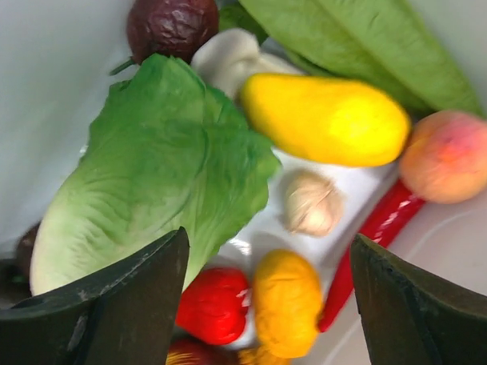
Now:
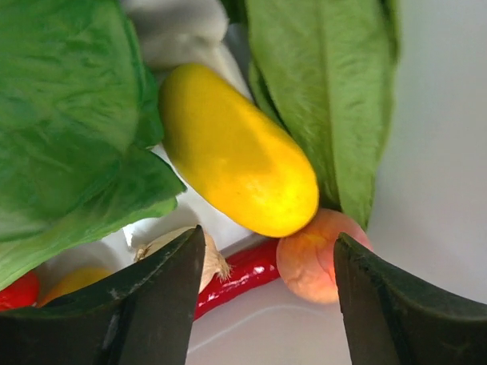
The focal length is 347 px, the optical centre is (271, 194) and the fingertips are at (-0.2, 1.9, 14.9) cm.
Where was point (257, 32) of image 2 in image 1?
[272, 27]
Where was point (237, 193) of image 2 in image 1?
[326, 140]
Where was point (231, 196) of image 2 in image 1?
[324, 145]
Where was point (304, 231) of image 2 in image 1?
[408, 145]
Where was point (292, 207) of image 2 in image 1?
[376, 125]
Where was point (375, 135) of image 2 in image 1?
[411, 29]
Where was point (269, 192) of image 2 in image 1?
[349, 124]
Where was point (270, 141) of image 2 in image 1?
[326, 89]
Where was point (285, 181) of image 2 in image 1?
[354, 108]
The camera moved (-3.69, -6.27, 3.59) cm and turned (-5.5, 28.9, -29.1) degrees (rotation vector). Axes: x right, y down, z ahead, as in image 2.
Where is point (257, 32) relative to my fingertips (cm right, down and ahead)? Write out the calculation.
In image 1: (272, 27)
Lens distortion: small
Corrected for the turn = (272, 27) rotated by (5.5, -28.9, 29.1) degrees = (193, -51)
Disparity in y = -51 − 32 = -83 px
Pixels from centre = -51 − 194 = -245 px
Depth = (focal length × move down − pixels from centre × move ahead) / disparity = (347 × (-6.27) − (-245) × 3.59) / (-83) = (-2175.69 − (-879.55)) / (-83) = -1296.14 / (-83) = 15.6 cm
Right of the camera = (x − centre x) × depth / focal length = (257 − 271) × 15.6 / 347 = -0.6 cm
Down from the camera = (y − centre y) × depth / focal length = (32 − 194) × 15.6 / 347 = -7.3 cm
From the fingertips = (right, down, depth) − fingertips = (-0.6, -7.3, 15.6) − (-0.2, 1.9, 14.9) = (-0.4, -9.2, 0.7) cm
Would the fingertips close on that exact spot? no
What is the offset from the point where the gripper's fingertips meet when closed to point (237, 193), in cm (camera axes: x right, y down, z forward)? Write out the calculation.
In image 1: (326, 140)
Lens distortion: small
Corrected for the turn = (326, 140) rotated by (5.5, -28.9, 29.1) degrees = (183, 94)
Disparity in y = 94 − 193 = -99 px
Pixels from centre = 94 − 194 = -100 px
Depth = (focal length × move down − pixels from centre × move ahead) / disparity = (347 × (-6.27) − (-100) × 3.59) / (-99) = (-2175.69 − (-359)) / (-99) = -1816.69 / (-99) = 18.4 cm
Right of the camera = (x − centre x) × depth / focal length = (237 − 271) × 18.4 / 347 = -1.8 cm
Down from the camera = (y − centre y) × depth / focal length = (193 − 194) × 18.4 / 347 = -0.1 cm
From the fingertips = (right, down, depth) − fingertips = (-1.8, -0.1, 18.4) − (-0.2, 1.9, 14.9) = (-1.6, -2.0, 3.5) cm
Would the fingertips close on that exact spot? no
